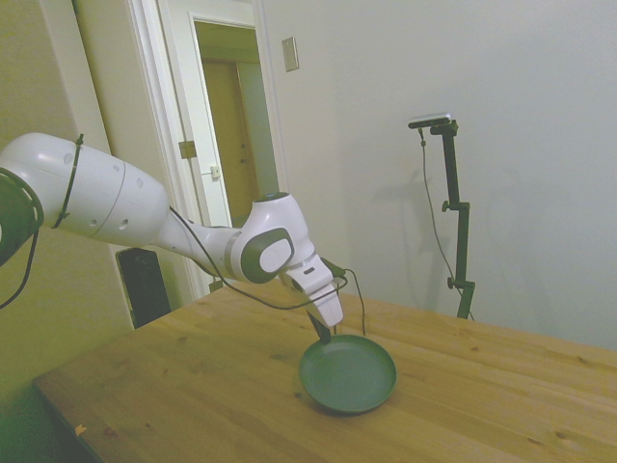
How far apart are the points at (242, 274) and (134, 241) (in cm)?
18.7
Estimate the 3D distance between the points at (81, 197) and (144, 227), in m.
0.079
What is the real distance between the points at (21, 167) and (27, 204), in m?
0.051
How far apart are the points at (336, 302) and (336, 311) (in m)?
0.017
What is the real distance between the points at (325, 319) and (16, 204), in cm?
48.8
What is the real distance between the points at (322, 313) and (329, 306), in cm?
1.9
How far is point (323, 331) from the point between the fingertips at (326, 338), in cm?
3.2
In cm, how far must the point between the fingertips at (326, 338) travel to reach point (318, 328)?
4.4
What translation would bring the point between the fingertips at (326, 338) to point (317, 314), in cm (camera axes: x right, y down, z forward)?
-2.1, -7.3, -10.2
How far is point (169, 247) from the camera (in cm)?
63.0
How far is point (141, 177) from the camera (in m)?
0.482
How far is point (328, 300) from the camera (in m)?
0.683
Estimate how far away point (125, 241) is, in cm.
48.3
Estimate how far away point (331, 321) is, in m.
0.691
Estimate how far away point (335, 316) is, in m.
0.693
